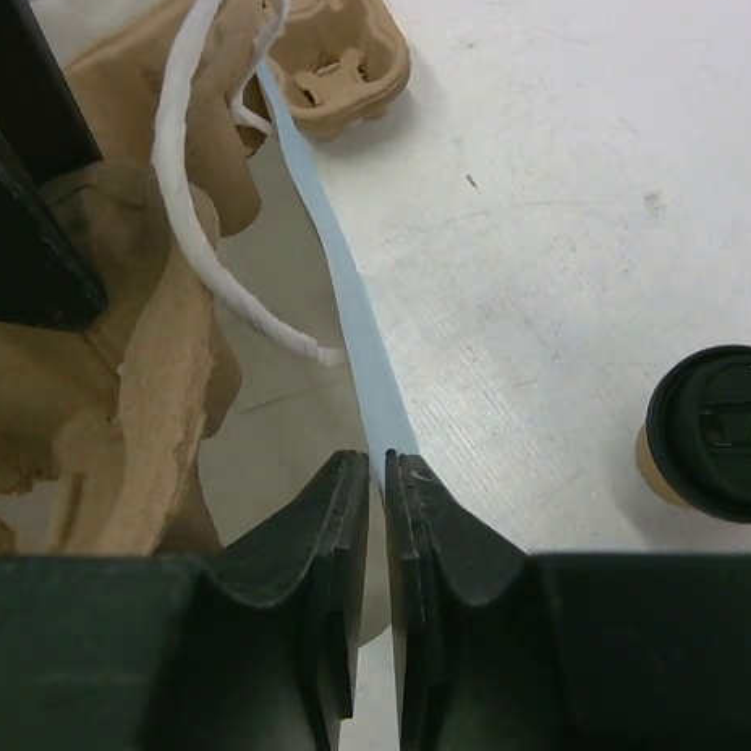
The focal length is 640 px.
Lateral shift needed to align the end effector with the black lid?
A: right: 7 inches B: left: 7 inches
Answer:
A
How far does the TCP still need to travel forward to reach the level of the brown pulp cup carrier at column 340, row 59?
A: 35 inches B: 16 inches
Answer:
B
how far forward along the tool axis is the black lid relative to the finger tips
A: 2 inches B: 3 inches
Answer:
B
Looking at the gripper, is the brown pulp cup carrier at column 340, row 59 off to its left or its right?
A: left B: right
Answer:
A
